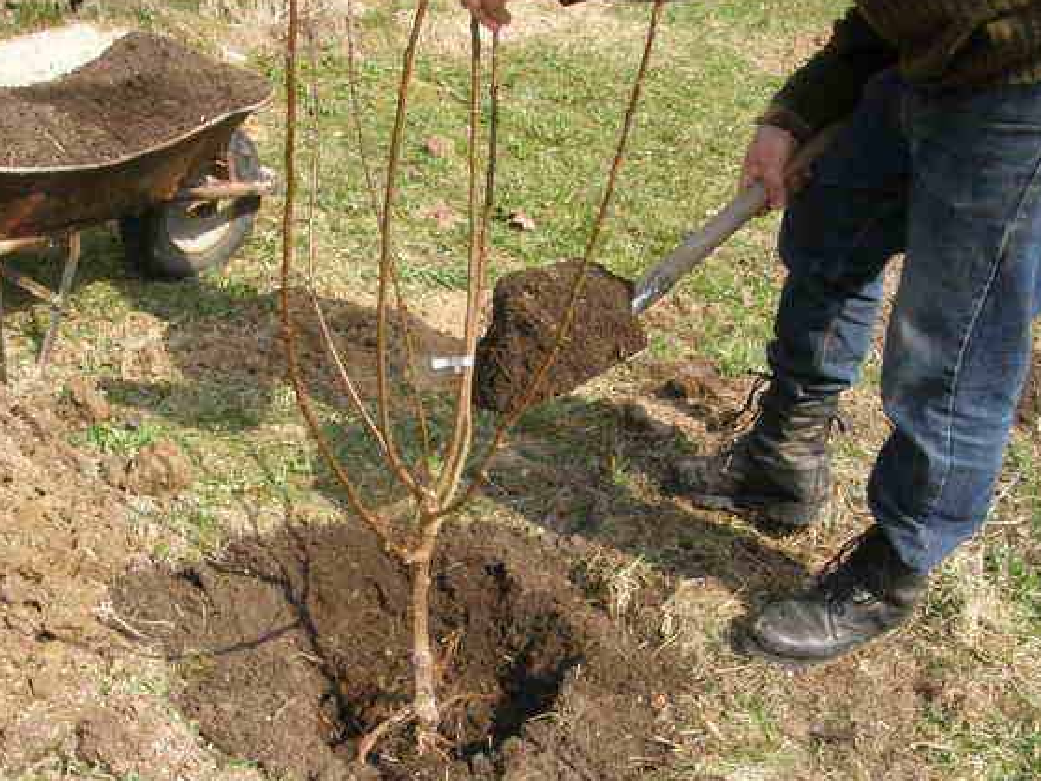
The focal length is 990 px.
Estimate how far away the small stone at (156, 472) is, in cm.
282.2
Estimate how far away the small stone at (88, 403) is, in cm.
309.4
